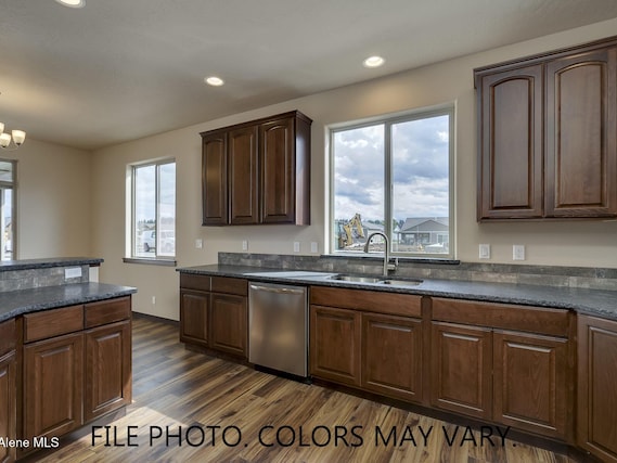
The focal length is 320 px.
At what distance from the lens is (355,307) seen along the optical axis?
2508mm

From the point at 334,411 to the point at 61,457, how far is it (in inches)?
67.6

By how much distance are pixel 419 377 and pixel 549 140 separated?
1821 mm

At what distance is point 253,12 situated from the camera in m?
2.10

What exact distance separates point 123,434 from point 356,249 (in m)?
2.38

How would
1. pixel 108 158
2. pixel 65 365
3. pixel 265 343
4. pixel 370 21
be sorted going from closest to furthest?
pixel 65 365 → pixel 370 21 → pixel 265 343 → pixel 108 158

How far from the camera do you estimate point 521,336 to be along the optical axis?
199 cm

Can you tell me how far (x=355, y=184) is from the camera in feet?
10.9

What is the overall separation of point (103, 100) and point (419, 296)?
12.3 ft

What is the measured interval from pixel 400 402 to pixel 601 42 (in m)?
2.70

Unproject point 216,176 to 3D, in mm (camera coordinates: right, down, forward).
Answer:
(-1067, -637, 3660)

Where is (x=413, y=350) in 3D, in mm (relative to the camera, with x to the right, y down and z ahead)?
(735, 839, 2298)

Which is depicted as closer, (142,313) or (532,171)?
(532,171)

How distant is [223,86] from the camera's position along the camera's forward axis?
3167mm

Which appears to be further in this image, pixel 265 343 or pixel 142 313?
pixel 142 313

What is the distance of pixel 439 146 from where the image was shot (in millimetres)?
2919

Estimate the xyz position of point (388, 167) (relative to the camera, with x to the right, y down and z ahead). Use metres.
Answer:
(0.76, -0.61, 3.13)

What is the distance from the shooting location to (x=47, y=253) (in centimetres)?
501

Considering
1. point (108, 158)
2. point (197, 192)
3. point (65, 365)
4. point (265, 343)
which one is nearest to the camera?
point (65, 365)

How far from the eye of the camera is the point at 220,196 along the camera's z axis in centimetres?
363

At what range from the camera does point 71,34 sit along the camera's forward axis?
224cm

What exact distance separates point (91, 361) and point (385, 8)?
291 centimetres

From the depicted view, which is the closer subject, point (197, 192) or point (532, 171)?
point (532, 171)
